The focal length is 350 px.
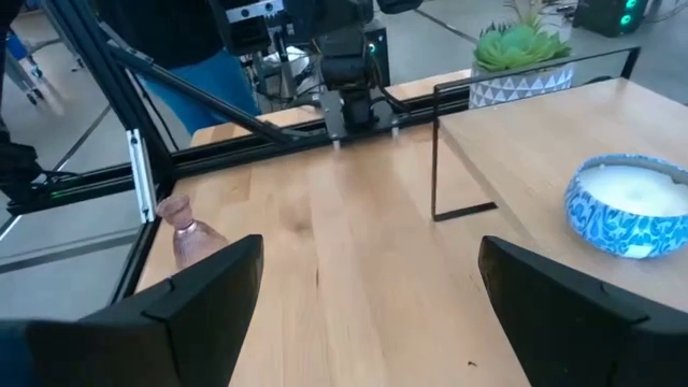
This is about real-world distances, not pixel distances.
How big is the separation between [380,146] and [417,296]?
299mm

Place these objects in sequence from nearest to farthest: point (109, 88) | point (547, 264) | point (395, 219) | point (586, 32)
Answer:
point (547, 264) < point (395, 219) < point (109, 88) < point (586, 32)

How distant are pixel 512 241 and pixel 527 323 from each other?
35.1 cm

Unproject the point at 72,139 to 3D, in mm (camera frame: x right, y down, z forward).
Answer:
(-2238, -443, 2869)

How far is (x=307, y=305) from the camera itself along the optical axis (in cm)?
38.0

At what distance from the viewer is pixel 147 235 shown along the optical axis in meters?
0.52

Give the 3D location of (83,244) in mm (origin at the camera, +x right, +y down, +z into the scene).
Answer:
(-1342, 268, 1792)

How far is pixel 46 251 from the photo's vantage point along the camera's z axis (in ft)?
5.96

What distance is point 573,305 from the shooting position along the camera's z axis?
0.07 m

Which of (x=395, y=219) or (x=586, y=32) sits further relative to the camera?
(x=586, y=32)

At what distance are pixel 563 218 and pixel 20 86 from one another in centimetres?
532.2

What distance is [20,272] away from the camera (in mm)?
1672

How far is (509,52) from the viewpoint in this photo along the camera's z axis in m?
0.45

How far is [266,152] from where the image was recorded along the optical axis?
0.63 meters

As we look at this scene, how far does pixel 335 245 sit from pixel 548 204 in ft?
0.85

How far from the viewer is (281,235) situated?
471mm

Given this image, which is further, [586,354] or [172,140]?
[172,140]

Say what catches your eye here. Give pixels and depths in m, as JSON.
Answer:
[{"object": "blue-patterned votive holder", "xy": [629, 204], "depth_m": 0.185}]
